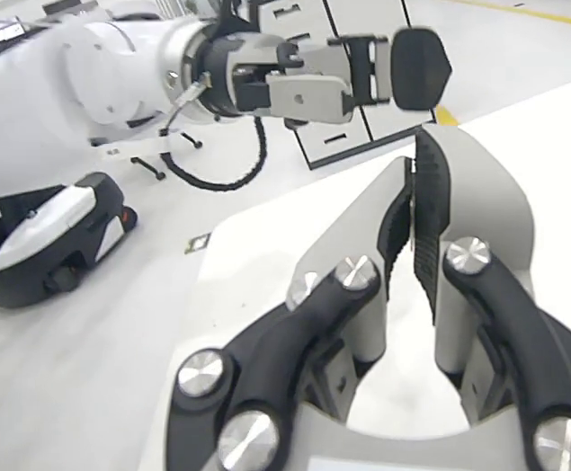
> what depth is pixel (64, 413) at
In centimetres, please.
Maybe 169.8 cm.
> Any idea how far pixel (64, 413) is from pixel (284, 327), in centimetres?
It comes to 185.7 cm.
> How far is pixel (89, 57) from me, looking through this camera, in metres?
Around 0.320 m.
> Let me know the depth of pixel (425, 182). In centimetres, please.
Its depth is about 10.9 cm.
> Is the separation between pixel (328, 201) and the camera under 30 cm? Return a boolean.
false
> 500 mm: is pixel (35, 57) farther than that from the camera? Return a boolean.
false
